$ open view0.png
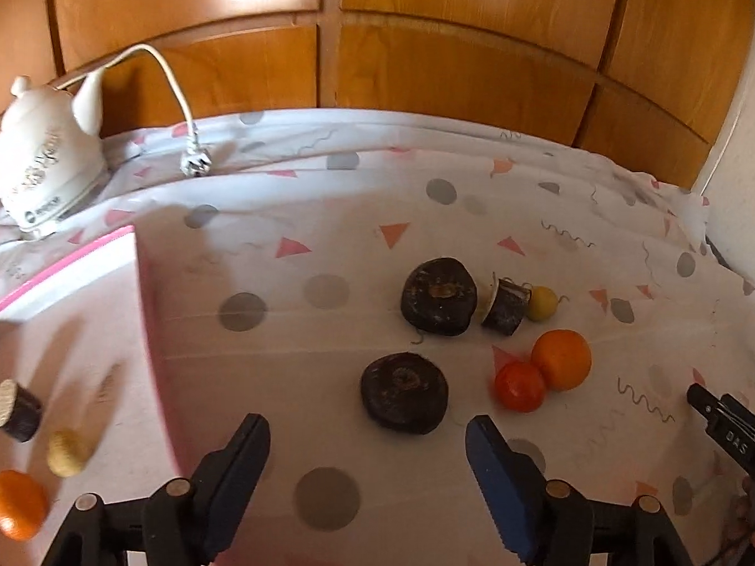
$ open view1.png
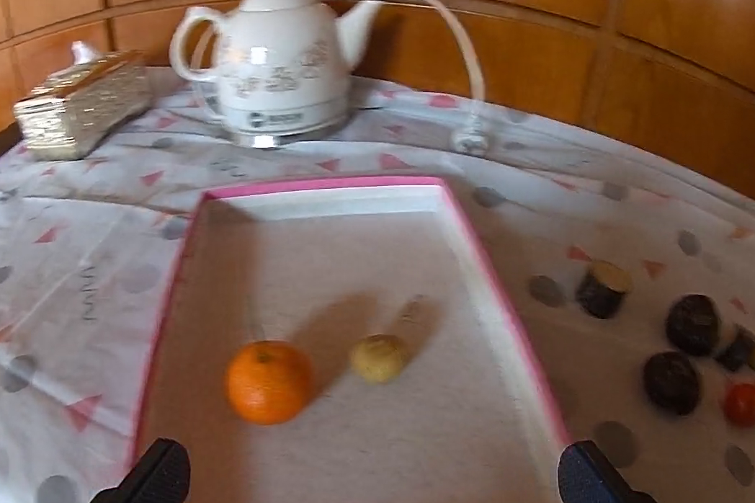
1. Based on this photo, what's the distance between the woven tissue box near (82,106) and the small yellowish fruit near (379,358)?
495mm
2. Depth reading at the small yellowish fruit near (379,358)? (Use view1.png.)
221mm
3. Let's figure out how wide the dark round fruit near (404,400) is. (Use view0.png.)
43mm
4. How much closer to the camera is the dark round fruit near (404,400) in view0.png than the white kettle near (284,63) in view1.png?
221mm
